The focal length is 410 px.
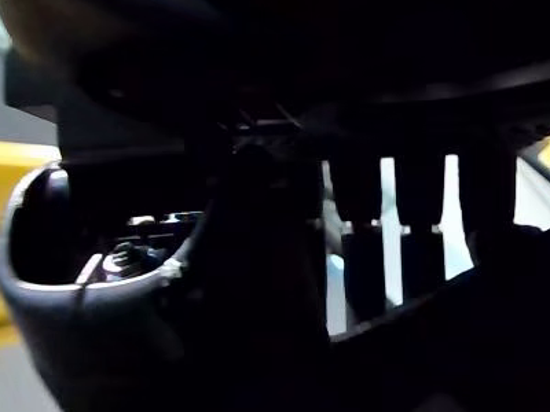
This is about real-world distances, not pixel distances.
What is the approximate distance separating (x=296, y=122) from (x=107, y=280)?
0.100 feet

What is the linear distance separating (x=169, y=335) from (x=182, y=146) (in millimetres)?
29

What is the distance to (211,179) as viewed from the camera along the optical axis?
63 millimetres

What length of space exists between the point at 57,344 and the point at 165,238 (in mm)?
17

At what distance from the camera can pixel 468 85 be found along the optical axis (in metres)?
0.048

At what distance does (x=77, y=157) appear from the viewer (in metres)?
0.067

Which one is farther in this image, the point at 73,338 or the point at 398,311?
the point at 398,311

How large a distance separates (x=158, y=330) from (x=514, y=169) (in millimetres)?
71

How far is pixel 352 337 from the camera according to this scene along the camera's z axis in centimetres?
7.0

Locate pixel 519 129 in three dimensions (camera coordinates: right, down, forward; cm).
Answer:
(3.8, -1.2, 6.0)

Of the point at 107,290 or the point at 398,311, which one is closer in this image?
the point at 107,290

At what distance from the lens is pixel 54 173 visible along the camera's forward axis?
0.230 ft

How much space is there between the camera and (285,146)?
0.068 metres

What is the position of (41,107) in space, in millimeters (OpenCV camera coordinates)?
(-34, -14, 68)

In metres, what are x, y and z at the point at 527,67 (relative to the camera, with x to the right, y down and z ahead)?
(0.029, -0.016, 0.045)

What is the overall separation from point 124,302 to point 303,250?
24 mm

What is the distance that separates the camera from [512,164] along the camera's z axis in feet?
0.253

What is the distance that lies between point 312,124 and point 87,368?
0.041 m

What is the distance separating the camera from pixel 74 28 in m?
0.051

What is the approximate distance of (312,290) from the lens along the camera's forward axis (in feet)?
0.196
